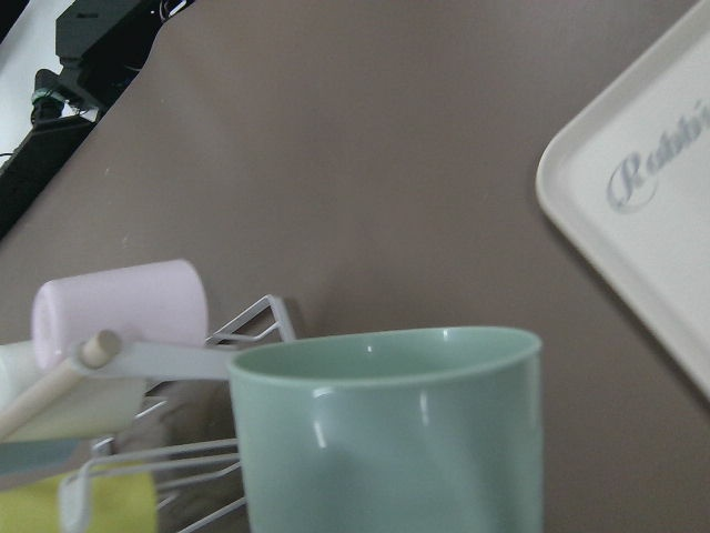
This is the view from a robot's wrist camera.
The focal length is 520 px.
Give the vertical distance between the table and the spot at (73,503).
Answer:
15.1 centimeters
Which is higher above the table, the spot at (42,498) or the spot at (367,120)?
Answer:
the spot at (42,498)
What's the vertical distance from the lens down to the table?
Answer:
31.6 centimeters
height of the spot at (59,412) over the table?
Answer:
16.4 centimeters
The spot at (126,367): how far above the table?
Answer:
16.2 centimeters
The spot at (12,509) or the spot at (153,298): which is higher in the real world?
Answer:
the spot at (12,509)
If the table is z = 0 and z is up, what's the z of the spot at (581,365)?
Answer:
0.0 centimeters
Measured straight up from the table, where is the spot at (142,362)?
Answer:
15.5 centimeters
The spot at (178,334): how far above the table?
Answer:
12.1 centimeters
